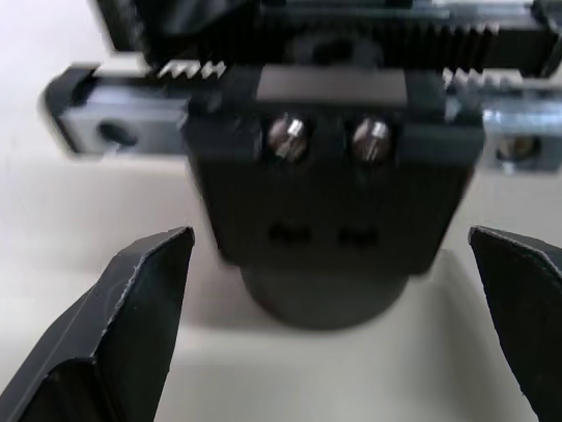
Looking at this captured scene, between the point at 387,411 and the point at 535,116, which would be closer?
the point at 535,116

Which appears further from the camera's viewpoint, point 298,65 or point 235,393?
point 235,393

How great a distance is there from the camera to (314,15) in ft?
0.238

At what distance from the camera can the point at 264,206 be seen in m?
0.064

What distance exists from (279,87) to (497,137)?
0.035 m

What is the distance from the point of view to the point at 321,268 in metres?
0.072

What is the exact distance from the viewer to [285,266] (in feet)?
0.238

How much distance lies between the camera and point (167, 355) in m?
0.077

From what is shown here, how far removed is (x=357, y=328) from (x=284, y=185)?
0.178 ft

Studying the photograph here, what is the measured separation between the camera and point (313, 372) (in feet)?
0.306

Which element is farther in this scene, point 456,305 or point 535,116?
point 456,305

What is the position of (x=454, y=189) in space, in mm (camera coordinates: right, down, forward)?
(25, -3, 58)

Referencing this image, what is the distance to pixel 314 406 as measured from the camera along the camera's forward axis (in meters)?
0.088

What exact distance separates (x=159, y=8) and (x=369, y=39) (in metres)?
0.035

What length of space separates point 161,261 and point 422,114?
0.172 ft

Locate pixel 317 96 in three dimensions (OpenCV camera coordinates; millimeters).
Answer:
(5, -16, 58)

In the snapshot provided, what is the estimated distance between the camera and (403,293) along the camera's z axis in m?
0.104

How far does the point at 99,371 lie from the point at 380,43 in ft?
0.229

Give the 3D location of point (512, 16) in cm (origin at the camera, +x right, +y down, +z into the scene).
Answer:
(4.4, -3.7, 7.5)

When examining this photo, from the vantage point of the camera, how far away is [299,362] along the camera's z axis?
0.312 ft

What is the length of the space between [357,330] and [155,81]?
71mm
